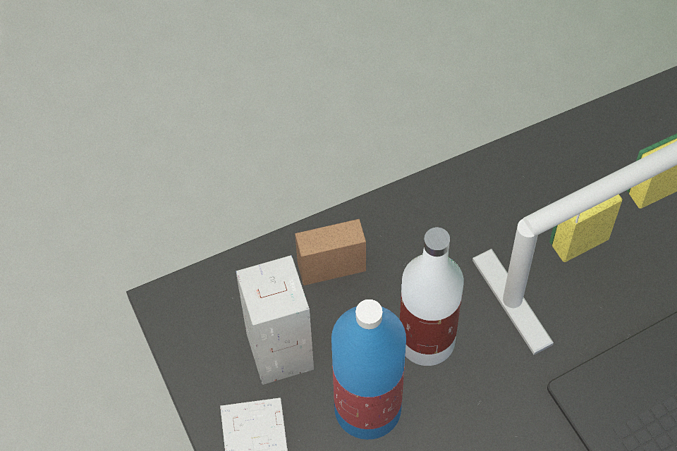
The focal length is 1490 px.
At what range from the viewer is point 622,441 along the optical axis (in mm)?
1921

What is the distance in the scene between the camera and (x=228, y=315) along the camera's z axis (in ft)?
6.639

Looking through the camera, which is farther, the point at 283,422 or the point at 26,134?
the point at 26,134

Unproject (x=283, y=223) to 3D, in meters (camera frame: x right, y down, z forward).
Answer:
(-0.103, -0.003, 2.825)

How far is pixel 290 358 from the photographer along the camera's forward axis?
1927 mm

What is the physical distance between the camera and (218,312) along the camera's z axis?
6.646 ft

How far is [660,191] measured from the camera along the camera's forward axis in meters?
1.950

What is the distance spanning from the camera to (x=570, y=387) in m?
1.957

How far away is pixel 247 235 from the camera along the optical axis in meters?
2.815

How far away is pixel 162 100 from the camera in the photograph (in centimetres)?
295.5

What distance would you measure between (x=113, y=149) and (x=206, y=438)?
108.5 centimetres

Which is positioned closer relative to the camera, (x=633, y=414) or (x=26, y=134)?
(x=633, y=414)

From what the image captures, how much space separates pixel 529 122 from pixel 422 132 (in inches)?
8.31

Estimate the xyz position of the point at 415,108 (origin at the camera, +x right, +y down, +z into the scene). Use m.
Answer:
(0.151, -0.230, 2.938)

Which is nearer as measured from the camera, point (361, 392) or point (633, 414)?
point (361, 392)

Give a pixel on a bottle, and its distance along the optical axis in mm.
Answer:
[431, 301], 1813 mm

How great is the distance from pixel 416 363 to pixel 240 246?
0.298m

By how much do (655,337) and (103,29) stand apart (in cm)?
148.6
